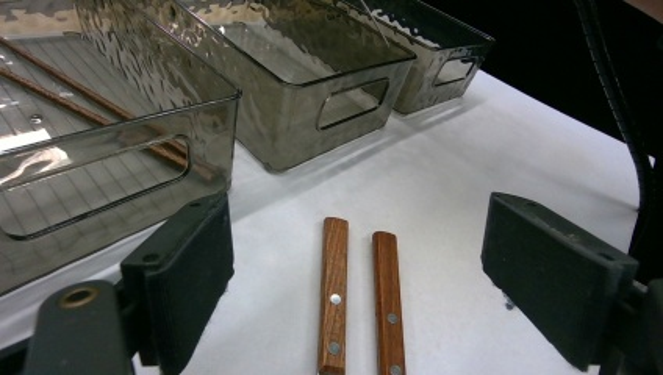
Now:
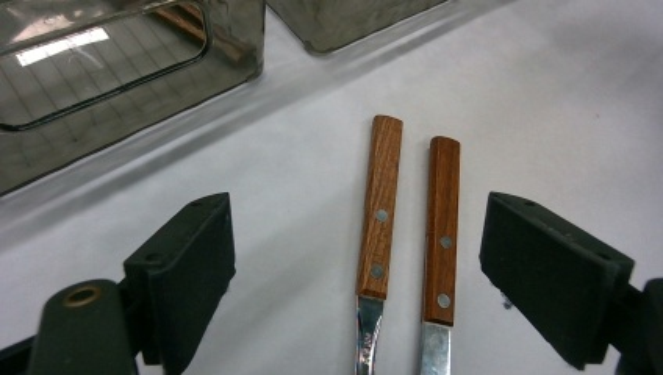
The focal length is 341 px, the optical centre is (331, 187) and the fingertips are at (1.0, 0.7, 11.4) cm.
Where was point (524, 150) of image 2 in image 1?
[450, 239]
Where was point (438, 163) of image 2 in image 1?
[379, 252]
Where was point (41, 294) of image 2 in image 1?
out of view
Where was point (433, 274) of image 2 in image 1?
[384, 347]
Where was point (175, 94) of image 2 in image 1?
[156, 207]
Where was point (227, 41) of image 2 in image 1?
[203, 165]
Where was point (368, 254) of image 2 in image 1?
[326, 334]
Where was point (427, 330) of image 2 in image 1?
out of view
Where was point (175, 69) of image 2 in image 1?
[159, 188]
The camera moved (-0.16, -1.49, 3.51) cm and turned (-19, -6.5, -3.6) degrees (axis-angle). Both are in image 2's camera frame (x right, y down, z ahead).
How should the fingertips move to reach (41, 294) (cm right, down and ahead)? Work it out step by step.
In image 1: out of view, so can't triangulate
Estimated depth ≈ 12.9 cm
Right of the camera = (x - centre x) × depth / focal length = (41 - 331) × 12.9 / 341 = -11.0 cm
Down from the camera = (y - centre y) × depth / focal length = (294 - 187) × 12.9 / 341 = 4.0 cm
From the fingertips = (right, down, depth) - fingertips = (-11.0, 4.0, 12.9) - (1.0, 0.7, 11.4) = (-12.0, 3.3, 1.5) cm
Between the fingers? no
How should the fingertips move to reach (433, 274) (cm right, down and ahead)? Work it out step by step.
In image 1: (384, 347)
Lens distortion: small
With the camera's turn undone = (384, 347) rotated by (19, 6.5, 3.6) degrees = (412, 229)
Parallax in y = 229 - 274 = -45 px
Pixels from centre = 229 - 187 = 42 px
Depth = (focal length × move down - pixels from centre × move ahead) / parallax = (341 × (-1.49) - 42 × 3.51) / (-45) = (-508.09 - 147.42) / (-45) = -655.51 / (-45) = 14.6 cm
Right of the camera = (x - centre x) × depth / focal length = (433 - 331) × 14.6 / 341 = 4.4 cm
Down from the camera = (y - centre y) × depth / focal length = (274 - 187) × 14.6 / 341 = 3.7 cm
From the fingertips = (right, down, depth) - fingertips = (4.4, 3.7, 14.6) - (1.0, 0.7, 11.4) = (3.4, 3.0, 3.2) cm
Between the fingers? no
